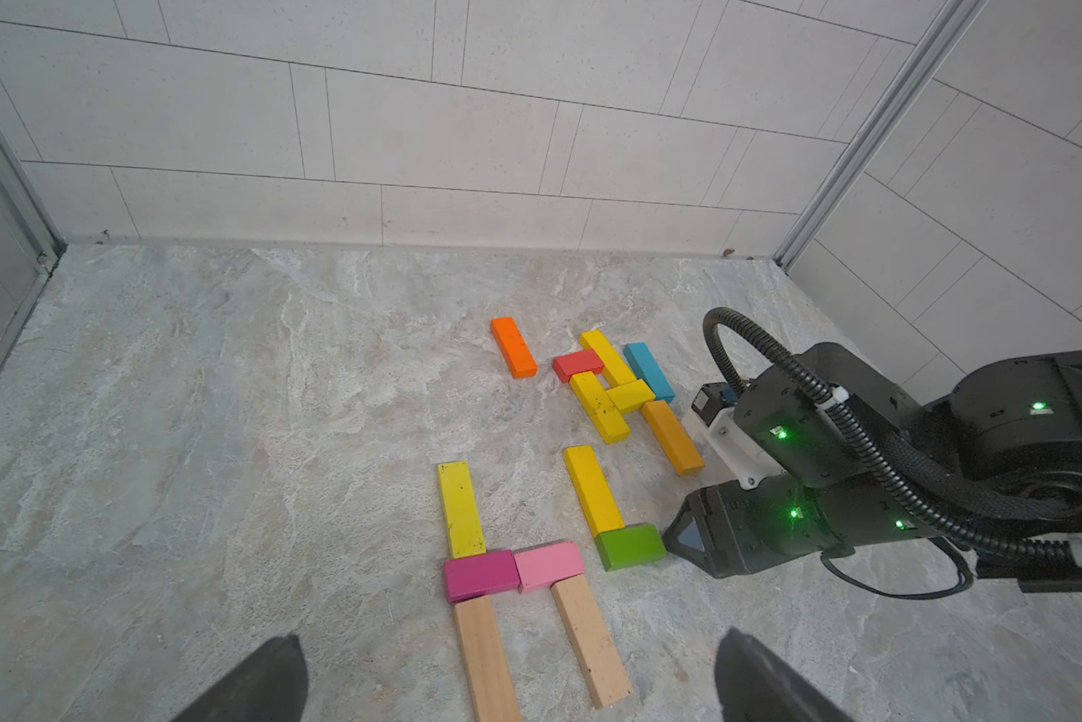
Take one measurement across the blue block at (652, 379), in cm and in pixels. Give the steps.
Actual size ≈ 8.8 cm
Opposite edges: (630, 343), (666, 402)
Size in pixels = √((666 − 630)² + (402 − 343)²) = 69 px
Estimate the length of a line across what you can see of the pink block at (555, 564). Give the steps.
Actual size ≈ 5.7 cm
Opposite edges: (518, 573), (581, 558)
Size in pixels = √((581 − 518)² + (573 − 558)²) = 65 px
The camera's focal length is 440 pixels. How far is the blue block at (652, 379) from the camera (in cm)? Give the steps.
Distance from the camera = focal length × actual size / size in pixels = 440 × 8.8 / 69 = 56.1 cm
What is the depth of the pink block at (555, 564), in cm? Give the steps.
Distance from the camera = focal length × actual size / size in pixels = 440 × 5.7 / 65 = 38.6 cm
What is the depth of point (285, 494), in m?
0.378
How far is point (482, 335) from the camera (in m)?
0.553
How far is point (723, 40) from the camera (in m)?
0.569
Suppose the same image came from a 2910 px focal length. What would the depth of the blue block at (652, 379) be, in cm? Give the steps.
Distance from the camera = focal length × actual size / size in pixels = 2910 × 8.8 / 69 = 371.1 cm
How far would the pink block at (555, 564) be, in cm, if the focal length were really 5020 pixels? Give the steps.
Distance from the camera = focal length × actual size / size in pixels = 5020 × 5.7 / 65 = 440.2 cm
